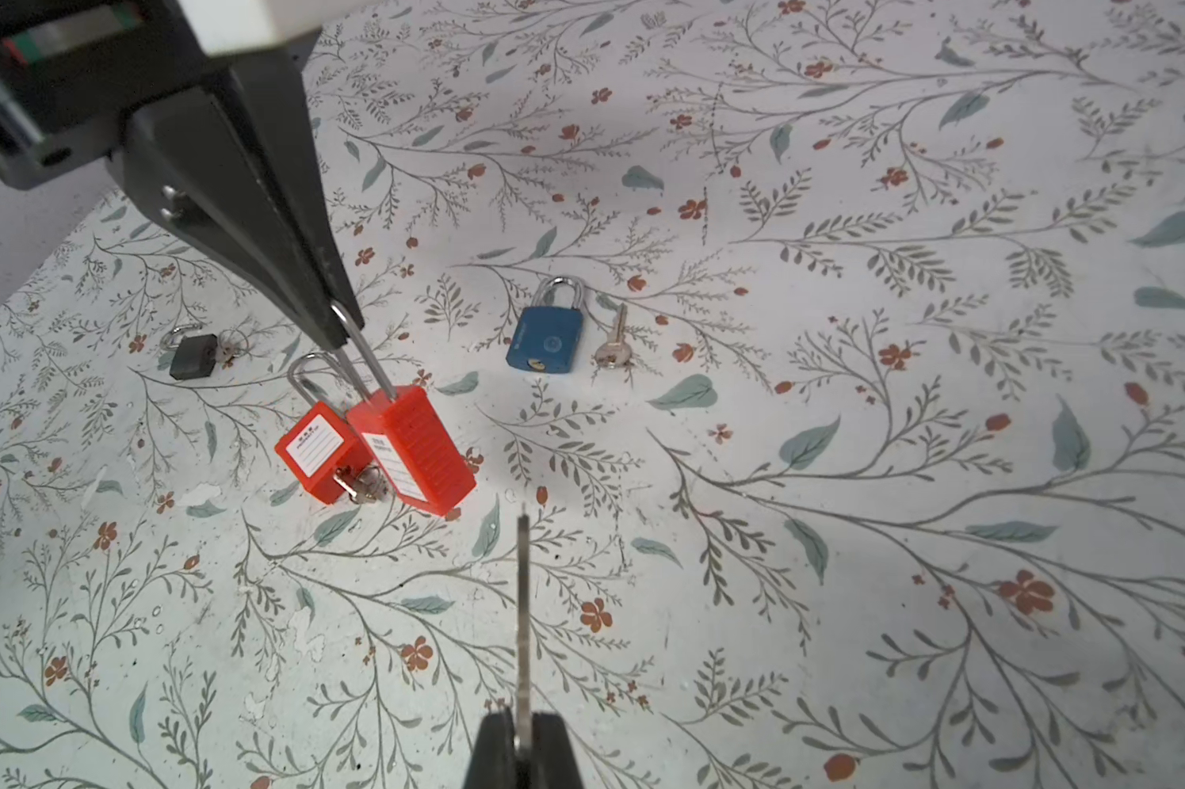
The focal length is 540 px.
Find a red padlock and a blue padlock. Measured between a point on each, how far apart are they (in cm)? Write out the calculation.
Red padlock: at (395, 421), depth ≈ 19.1 cm
Blue padlock: at (548, 331), depth ≈ 30.3 cm
Offset in the image plane ≈ 7.8 cm
Depth offset = 30.3 - 19.1 = 11.2 cm
Distance = √(offset in the image plane² + depth offset²) = √(7.8² + 11.2²) = 13.6 cm
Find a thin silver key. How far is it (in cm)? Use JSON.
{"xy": [612, 354], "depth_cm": 29.8}
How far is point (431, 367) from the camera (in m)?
0.336
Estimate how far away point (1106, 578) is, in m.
0.196
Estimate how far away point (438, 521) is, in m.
0.286
